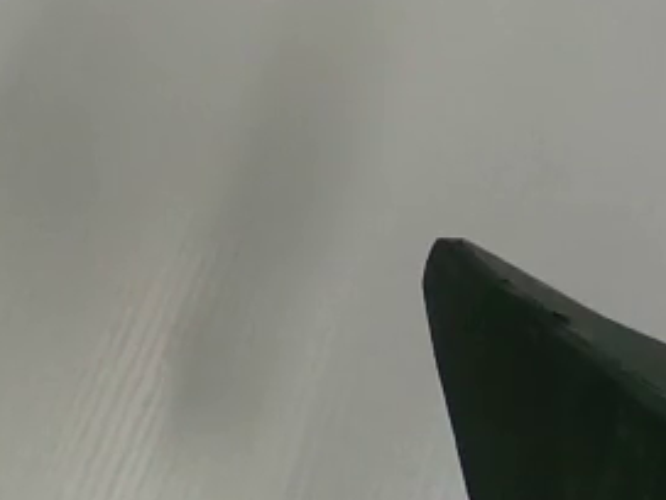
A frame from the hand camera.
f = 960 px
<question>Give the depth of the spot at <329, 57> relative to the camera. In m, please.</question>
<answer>It's roughly 0.354 metres from the lens.</answer>
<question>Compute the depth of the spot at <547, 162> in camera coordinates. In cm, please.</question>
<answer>About 35.2 centimetres.</answer>
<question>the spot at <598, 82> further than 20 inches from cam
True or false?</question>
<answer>false</answer>
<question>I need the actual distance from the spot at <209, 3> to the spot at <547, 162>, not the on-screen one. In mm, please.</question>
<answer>roughly 135 millimetres</answer>
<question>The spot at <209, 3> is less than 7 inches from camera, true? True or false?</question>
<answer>false</answer>
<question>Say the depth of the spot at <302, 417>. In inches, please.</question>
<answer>Around 13.5 inches.</answer>
